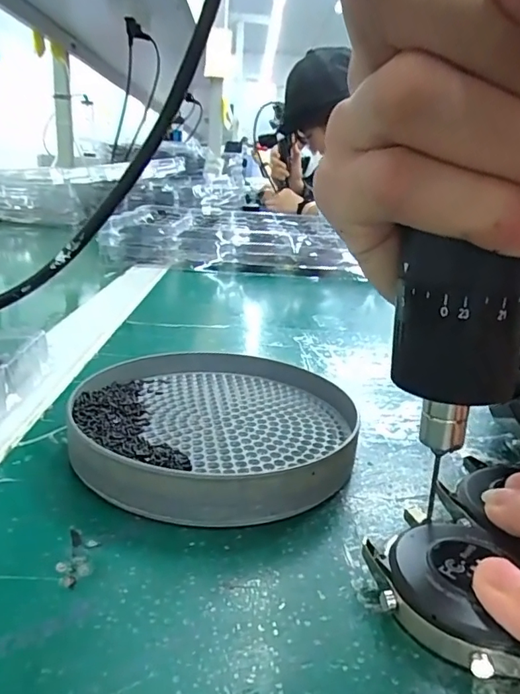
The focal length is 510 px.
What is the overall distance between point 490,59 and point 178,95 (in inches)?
6.36

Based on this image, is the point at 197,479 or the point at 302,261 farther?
the point at 302,261

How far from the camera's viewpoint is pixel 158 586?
0.139 metres

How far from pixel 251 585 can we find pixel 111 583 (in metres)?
0.038

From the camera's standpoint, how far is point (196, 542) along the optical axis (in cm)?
15.6

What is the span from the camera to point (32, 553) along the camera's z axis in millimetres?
147

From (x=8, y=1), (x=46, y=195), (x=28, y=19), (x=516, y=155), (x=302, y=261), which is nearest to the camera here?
(x=516, y=155)

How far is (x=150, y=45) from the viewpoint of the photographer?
4.103 feet

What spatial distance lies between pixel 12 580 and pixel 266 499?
7.4 centimetres

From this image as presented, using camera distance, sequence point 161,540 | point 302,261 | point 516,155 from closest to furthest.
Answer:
1. point 516,155
2. point 161,540
3. point 302,261

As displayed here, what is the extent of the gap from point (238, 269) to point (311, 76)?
2.622 ft

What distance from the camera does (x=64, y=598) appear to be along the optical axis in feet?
0.434

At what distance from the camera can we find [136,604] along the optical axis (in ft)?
0.434

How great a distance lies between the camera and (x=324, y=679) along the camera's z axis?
0.117 metres

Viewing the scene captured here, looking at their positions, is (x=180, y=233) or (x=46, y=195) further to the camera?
(x=46, y=195)

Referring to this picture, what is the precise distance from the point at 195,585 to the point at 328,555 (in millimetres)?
41

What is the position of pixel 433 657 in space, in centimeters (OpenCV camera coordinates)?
(4.2, 7.5, 12.4)

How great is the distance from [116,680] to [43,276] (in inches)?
7.64

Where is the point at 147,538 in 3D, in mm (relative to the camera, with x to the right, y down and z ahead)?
(-34, 58, 156)

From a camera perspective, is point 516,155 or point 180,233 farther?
point 180,233

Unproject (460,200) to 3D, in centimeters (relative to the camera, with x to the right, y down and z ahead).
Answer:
(4.3, -3.1, 10.9)

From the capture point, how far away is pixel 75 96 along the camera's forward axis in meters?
2.010

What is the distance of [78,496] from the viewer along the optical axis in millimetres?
174
